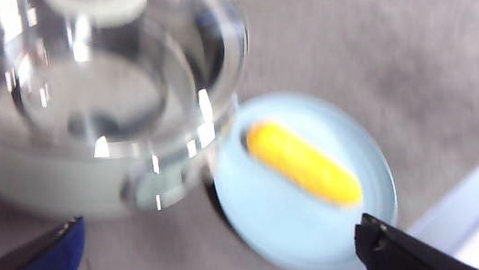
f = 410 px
If you want to line up with the lid located at (85, 41), is it a left or a right move?
left

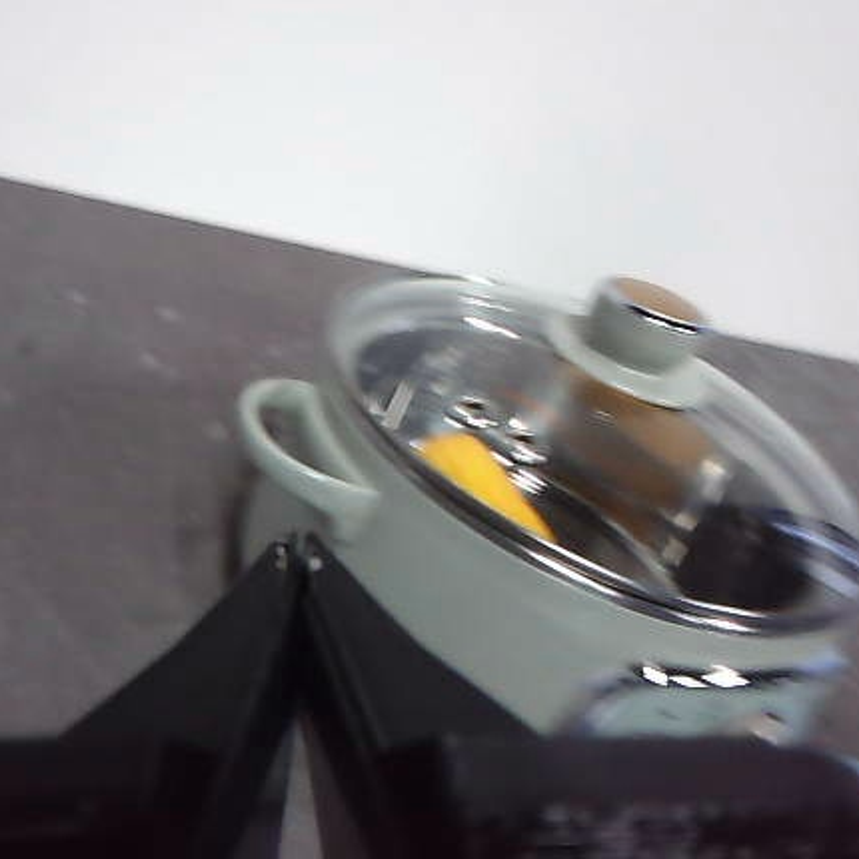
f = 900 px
If you want to line up with the lid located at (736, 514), is it a left or a right move?
right

